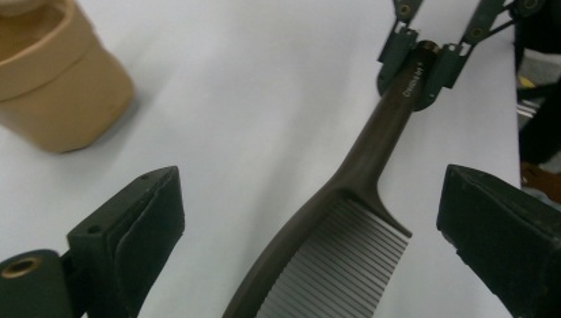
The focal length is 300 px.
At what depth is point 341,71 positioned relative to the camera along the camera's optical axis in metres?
0.266

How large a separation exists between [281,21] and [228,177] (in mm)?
177

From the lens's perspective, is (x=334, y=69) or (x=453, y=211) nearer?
(x=453, y=211)

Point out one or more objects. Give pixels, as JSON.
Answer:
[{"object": "dark comb", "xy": [345, 222]}]

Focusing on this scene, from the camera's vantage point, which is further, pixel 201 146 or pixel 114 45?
pixel 114 45

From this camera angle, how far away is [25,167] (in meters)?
0.193

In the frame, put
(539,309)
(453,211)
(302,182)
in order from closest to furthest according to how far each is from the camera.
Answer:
(539,309)
(453,211)
(302,182)

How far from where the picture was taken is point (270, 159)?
0.704ft

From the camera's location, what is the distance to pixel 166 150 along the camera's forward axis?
0.210 meters

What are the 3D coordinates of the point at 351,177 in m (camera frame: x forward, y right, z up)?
(0.135, 0.032, -0.008)

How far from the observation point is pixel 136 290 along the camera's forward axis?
0.068 meters

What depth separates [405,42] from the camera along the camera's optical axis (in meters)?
0.160

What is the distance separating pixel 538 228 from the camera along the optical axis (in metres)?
0.061

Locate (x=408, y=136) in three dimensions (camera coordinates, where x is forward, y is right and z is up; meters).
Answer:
(0.238, 0.103, 0.018)

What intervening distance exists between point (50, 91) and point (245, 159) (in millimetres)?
119

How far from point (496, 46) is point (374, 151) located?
26.8 cm

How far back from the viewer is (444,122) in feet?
0.814
